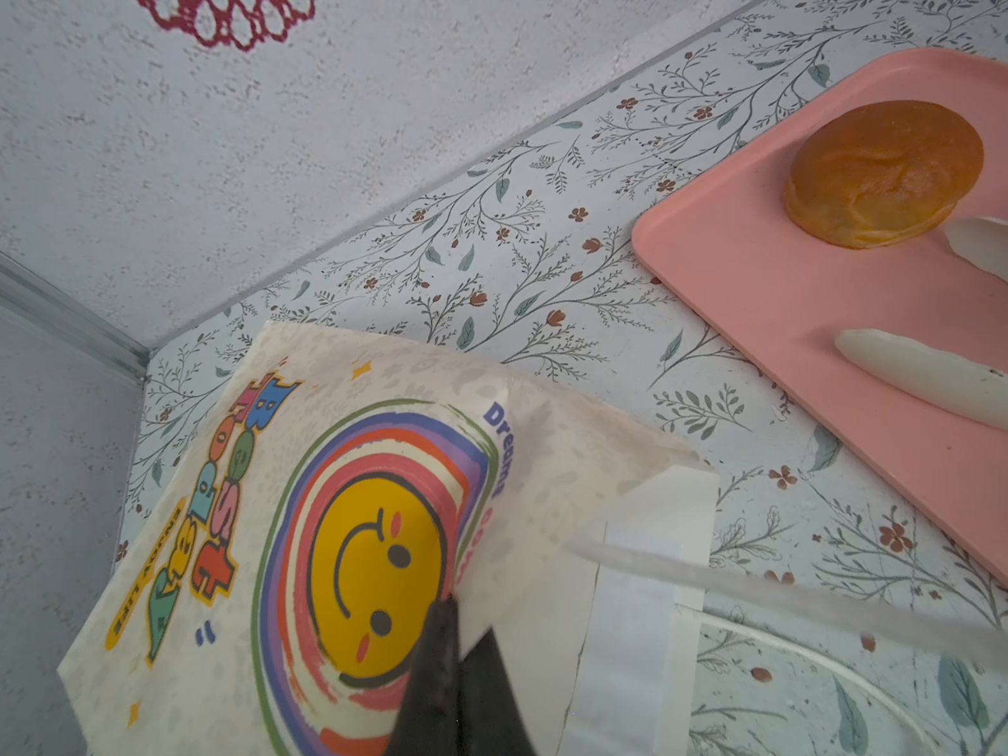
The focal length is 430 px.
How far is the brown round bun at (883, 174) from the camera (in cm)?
26.5
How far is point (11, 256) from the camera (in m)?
0.45
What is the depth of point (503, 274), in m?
0.39
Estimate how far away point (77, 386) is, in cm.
49.7
